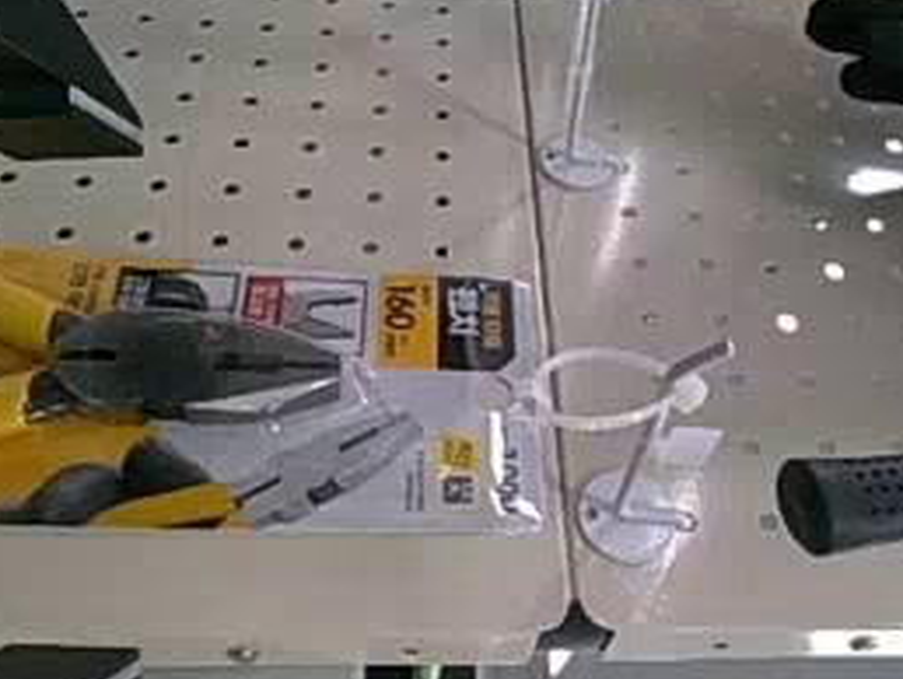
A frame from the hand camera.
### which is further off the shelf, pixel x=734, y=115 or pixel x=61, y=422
pixel x=61, y=422

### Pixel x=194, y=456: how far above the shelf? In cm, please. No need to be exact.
8

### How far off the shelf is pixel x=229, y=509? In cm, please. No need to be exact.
8

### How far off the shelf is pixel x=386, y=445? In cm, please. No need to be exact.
8

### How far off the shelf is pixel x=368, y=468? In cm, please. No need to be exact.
8

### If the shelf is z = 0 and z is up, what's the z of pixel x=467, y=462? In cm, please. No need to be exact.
8

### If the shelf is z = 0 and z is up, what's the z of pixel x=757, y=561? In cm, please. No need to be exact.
0

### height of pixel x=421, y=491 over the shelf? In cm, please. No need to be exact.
8

